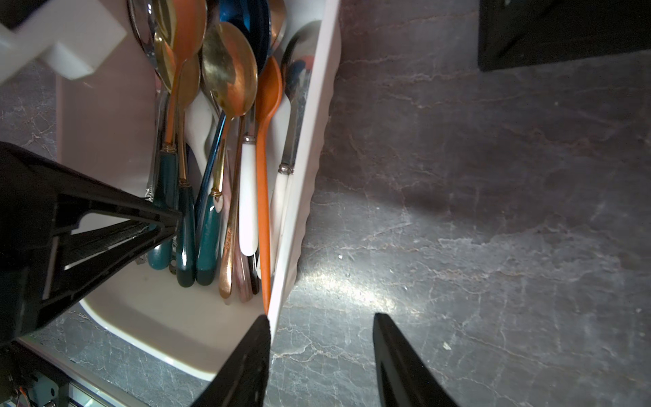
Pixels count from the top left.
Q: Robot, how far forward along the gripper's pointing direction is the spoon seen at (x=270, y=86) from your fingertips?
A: 11.1 cm from the fingertips.
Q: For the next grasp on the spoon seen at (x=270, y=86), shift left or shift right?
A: Left, I think.
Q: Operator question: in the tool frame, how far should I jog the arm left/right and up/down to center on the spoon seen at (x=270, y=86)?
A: Shift 3.7 cm to the left and 8.3 cm up.
